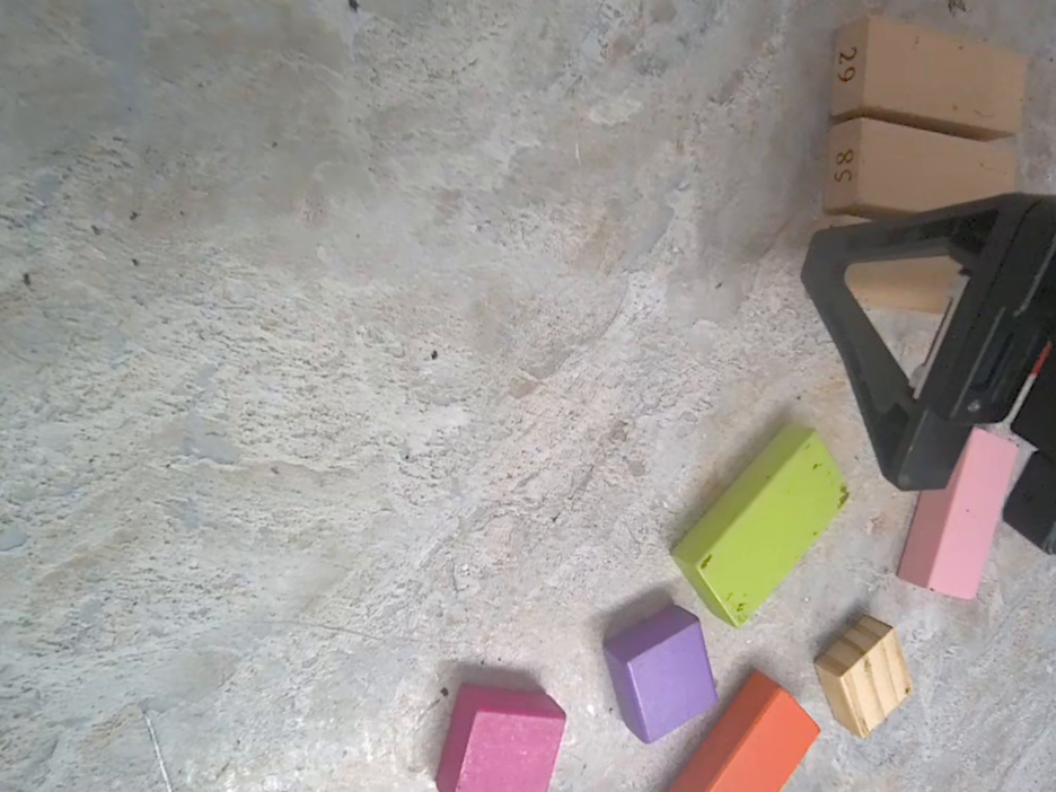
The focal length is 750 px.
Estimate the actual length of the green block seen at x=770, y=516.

0.062 m

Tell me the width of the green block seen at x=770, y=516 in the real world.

0.035 m

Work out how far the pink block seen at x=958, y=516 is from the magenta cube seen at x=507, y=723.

0.189 m

